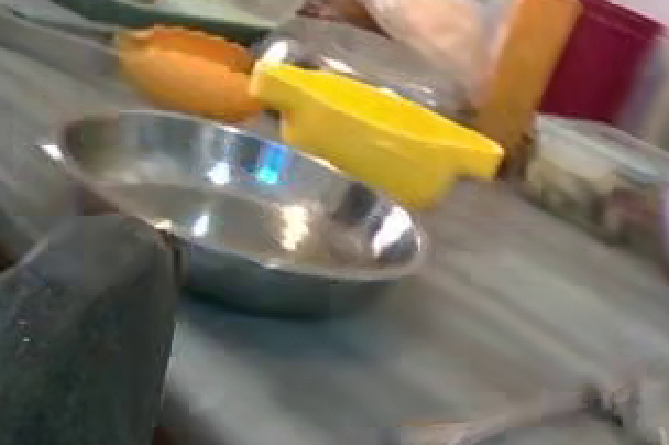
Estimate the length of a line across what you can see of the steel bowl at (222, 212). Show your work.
True span ≈ 13.7 cm
Edge pixels: (51, 142), (393, 282)
Span in the image = √((393 - 51)² + (282 - 142)²) = 370 px
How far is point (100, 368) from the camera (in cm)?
7.4
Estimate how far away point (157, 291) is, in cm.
9.1
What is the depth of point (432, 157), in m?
0.45
